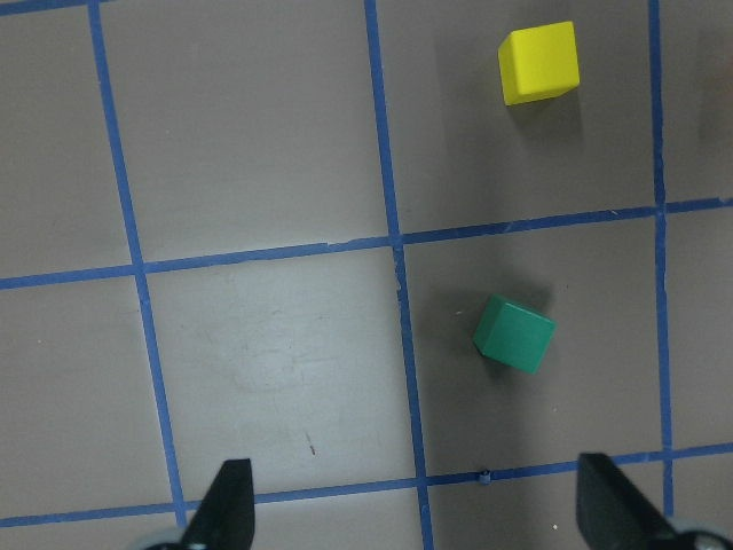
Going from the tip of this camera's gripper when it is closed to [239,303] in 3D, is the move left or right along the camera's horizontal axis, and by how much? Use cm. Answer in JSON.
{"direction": "left", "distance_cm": 13.4}

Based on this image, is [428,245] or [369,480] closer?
[428,245]

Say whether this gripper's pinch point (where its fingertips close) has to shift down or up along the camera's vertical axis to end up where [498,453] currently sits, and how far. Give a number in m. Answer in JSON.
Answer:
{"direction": "down", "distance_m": 0.114}

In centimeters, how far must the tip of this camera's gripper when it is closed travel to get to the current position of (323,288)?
34.4

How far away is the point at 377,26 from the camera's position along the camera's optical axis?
46.4 centimetres

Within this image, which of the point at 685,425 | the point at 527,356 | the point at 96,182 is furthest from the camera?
the point at 685,425

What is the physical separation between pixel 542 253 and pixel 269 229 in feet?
0.829

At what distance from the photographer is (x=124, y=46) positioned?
466mm

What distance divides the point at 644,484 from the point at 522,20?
0.454 meters

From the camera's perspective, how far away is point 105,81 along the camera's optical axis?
471 millimetres

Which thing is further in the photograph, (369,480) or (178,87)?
(369,480)

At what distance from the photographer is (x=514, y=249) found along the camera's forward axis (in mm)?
491

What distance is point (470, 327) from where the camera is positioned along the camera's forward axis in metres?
0.501

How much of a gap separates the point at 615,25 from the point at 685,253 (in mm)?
215

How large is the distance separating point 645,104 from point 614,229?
0.371ft

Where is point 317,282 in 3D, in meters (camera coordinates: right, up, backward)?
(-0.048, -0.005, -0.496)

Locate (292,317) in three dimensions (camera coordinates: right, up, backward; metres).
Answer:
(-0.072, -0.038, -0.500)

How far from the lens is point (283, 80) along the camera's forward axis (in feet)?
1.544

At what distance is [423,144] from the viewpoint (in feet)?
1.568

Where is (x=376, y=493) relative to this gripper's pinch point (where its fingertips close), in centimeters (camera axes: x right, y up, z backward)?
(-0.6, -15.6, -36.5)

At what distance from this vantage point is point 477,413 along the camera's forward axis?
513 mm

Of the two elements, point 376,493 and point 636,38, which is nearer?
point 636,38

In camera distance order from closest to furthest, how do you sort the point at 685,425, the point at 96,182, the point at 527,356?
1. the point at 527,356
2. the point at 96,182
3. the point at 685,425

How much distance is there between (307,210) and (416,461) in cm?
26.5

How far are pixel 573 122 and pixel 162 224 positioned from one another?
38.4 cm

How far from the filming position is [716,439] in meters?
0.517

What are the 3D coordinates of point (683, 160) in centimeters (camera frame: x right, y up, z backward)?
(28.4, 10.5, -47.9)
